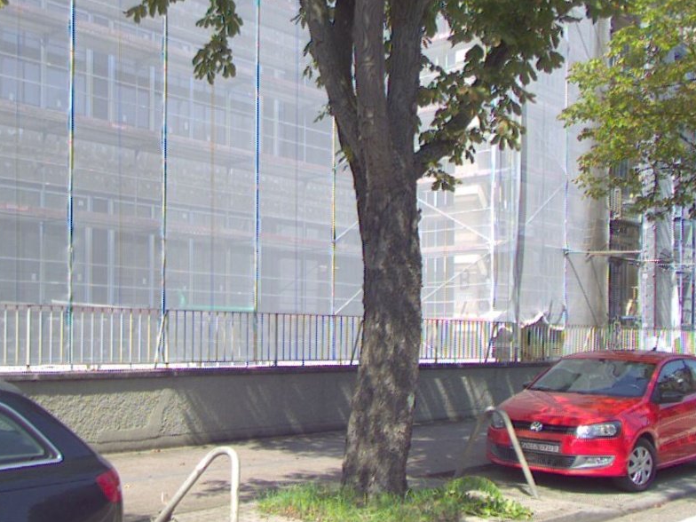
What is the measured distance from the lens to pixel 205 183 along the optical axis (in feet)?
77.1

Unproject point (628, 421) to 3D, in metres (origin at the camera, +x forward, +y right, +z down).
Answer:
(9.67, 2.86, 1.61)

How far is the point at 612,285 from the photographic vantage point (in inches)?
1354

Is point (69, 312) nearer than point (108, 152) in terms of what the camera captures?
Yes

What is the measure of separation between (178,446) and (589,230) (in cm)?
2187

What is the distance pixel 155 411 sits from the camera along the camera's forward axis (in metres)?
10.5

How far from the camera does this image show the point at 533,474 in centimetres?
898

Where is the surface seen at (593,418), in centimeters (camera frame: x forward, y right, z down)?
(970, 252, 161)

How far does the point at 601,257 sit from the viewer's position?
112 feet

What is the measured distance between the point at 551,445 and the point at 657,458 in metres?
1.15

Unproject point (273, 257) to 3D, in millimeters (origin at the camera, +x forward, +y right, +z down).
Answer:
(23073, -1967, -99)

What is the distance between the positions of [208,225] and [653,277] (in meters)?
18.9

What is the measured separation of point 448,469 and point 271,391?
2.95m

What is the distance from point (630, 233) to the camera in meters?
36.1

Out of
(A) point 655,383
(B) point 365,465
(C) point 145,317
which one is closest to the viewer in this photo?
(B) point 365,465

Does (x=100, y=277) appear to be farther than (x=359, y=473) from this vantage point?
Yes

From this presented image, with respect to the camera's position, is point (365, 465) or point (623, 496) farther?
point (623, 496)

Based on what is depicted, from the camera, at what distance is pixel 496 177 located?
25713 mm

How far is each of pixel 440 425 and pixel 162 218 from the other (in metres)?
9.01

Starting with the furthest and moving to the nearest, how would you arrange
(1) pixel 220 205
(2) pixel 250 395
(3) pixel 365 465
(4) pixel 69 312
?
(1) pixel 220 205 > (4) pixel 69 312 > (2) pixel 250 395 > (3) pixel 365 465

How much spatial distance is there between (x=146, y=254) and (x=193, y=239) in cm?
145

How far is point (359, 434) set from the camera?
749 cm

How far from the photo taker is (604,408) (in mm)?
9861
